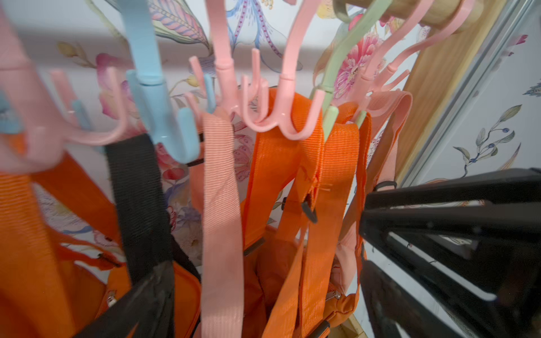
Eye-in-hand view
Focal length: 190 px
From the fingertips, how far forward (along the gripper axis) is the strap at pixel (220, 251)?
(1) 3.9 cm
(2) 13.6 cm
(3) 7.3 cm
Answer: 1
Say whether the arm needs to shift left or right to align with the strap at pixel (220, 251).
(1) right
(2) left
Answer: 2
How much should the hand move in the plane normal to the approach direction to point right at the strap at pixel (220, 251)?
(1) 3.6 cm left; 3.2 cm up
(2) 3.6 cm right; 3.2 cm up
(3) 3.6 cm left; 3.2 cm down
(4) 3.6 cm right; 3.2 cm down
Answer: 3
